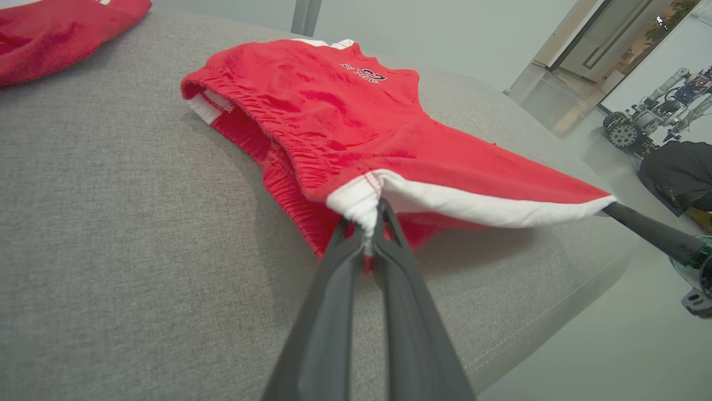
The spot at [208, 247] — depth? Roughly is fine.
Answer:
147 mm
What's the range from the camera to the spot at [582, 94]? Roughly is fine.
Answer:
3492 mm
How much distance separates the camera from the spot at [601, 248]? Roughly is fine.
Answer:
334 mm
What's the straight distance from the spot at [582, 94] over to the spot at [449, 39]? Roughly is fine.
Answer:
3874 mm
